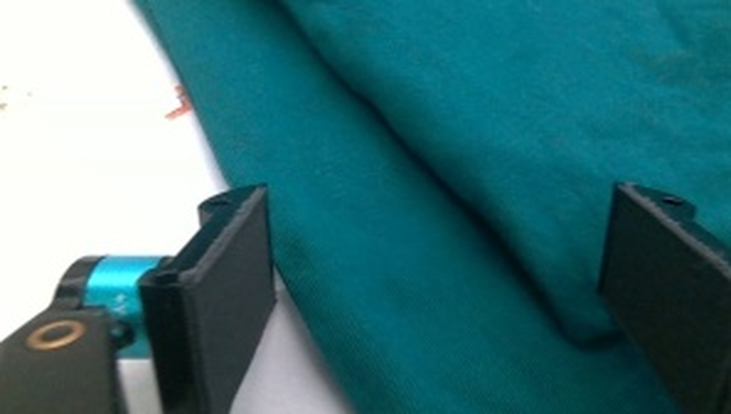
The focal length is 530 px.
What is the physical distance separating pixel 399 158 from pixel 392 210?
1.1 centimetres

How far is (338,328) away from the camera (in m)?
0.10

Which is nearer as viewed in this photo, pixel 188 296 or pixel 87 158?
pixel 188 296

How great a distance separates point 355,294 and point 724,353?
54mm

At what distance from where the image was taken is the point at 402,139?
4.06 inches

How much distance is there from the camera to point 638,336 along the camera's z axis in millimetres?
77

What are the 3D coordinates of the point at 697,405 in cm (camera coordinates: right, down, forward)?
(4.2, 2.5, 6.4)

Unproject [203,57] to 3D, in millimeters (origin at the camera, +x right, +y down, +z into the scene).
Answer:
(-40, -37, 135)

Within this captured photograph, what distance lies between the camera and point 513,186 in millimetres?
95

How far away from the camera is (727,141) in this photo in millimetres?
101

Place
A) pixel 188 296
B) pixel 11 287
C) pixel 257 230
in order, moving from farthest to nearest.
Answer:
1. pixel 11 287
2. pixel 257 230
3. pixel 188 296

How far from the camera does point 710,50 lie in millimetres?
117

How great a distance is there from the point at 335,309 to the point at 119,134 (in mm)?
71

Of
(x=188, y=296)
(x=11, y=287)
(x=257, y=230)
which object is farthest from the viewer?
(x=11, y=287)

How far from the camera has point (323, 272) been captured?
0.09m

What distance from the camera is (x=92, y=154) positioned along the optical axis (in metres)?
0.12

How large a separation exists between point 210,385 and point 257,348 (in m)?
0.03

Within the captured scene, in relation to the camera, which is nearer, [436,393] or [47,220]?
[436,393]

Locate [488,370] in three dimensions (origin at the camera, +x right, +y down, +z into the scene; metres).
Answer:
(0.020, 0.026, 0.083)

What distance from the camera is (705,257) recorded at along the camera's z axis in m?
0.07

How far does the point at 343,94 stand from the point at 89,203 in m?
0.06

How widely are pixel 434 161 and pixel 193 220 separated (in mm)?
53

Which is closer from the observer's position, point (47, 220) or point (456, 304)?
point (456, 304)
